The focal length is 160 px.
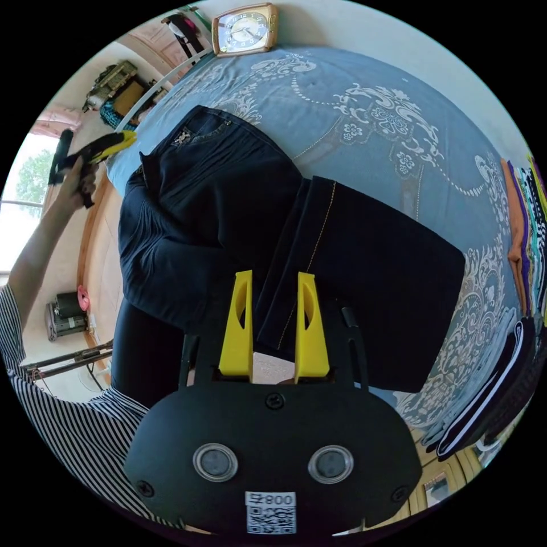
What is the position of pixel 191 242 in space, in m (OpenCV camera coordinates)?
(-0.165, -0.069, 0.276)

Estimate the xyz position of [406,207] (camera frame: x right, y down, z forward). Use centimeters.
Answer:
(24.5, -13.4, 22.5)

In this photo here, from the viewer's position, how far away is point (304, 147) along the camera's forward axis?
26.1cm

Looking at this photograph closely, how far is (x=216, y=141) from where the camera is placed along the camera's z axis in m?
0.278

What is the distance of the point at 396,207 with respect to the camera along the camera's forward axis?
0.230 metres

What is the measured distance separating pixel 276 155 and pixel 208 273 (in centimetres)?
25.4

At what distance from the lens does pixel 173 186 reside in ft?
0.968

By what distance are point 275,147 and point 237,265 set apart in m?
0.244

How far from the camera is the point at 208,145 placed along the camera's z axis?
28.3cm

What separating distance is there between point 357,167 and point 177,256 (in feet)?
1.285

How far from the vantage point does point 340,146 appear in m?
0.241

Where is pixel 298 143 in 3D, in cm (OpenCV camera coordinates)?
(4.6, -28.3, 26.3)

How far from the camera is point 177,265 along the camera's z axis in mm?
281

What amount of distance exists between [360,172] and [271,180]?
171mm

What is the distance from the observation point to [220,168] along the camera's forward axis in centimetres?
26.8

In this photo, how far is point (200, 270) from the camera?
27.0 cm
